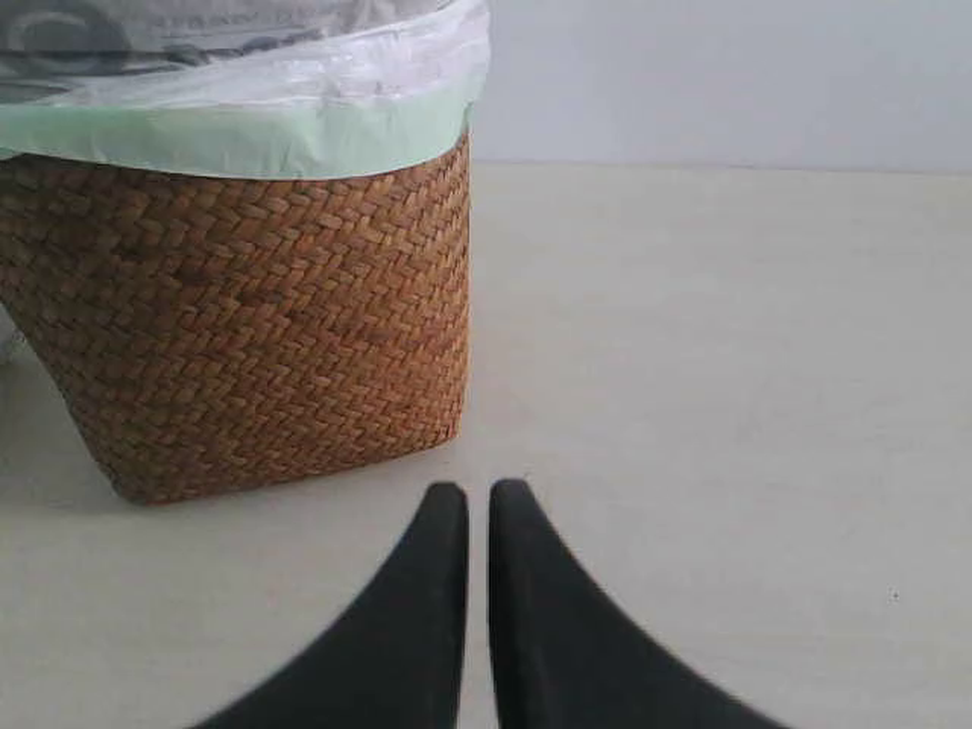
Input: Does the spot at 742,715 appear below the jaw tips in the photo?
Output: yes
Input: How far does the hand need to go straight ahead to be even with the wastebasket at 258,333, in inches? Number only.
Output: 6.4
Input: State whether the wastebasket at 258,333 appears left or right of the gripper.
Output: left
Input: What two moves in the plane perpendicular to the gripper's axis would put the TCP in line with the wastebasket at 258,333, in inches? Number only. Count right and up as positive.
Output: (-3.3, -1.1)
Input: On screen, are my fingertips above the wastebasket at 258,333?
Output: no
